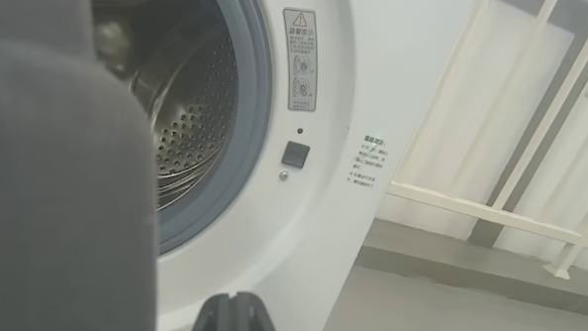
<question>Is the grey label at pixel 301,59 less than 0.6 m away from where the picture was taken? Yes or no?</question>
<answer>Yes.</answer>
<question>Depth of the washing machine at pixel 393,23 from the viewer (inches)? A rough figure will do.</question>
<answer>16 in.</answer>
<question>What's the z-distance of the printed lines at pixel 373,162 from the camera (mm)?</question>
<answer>454 mm.</answer>
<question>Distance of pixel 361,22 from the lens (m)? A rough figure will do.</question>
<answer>0.41 m.</answer>
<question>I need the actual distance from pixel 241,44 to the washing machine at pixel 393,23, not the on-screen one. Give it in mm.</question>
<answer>122 mm.</answer>
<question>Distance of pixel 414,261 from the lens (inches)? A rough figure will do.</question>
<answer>56 in.</answer>
